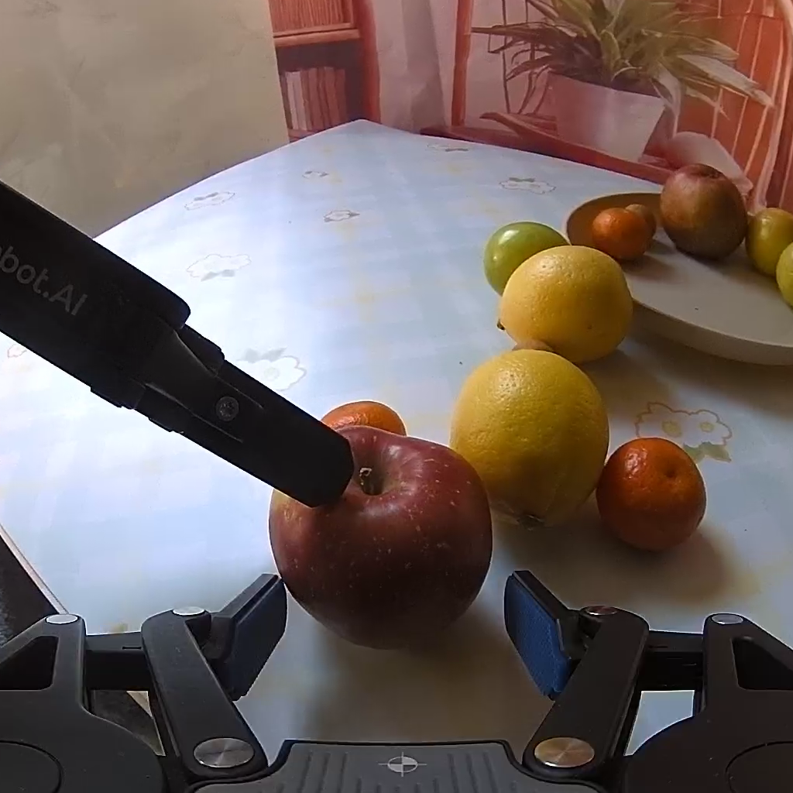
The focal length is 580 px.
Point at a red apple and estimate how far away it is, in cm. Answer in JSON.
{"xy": [382, 538], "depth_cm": 12.1}
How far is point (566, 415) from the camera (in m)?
0.17
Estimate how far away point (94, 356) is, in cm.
8.4
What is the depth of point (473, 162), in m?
0.49
